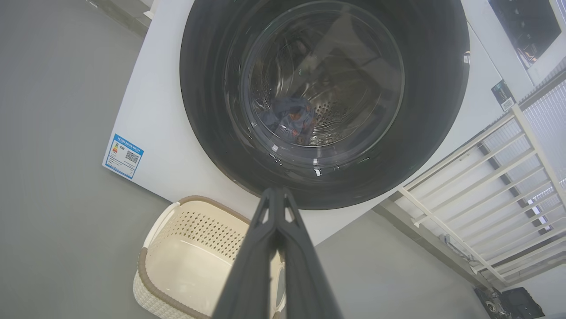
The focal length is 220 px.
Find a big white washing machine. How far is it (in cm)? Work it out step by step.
Location: (299, 94)
Edges: (115, 122), (491, 122)
Apparent size = 491 - 115 = 376 px
Physical size: about 73.7 cm
Distance from the camera = focal length * physical size / apparent size = 220 * 73.7 / 376 = 43.1 cm
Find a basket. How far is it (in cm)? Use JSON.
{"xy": [197, 233], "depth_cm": 52.1}
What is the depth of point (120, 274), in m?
0.395
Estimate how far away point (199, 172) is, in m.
0.488
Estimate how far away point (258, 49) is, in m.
0.362
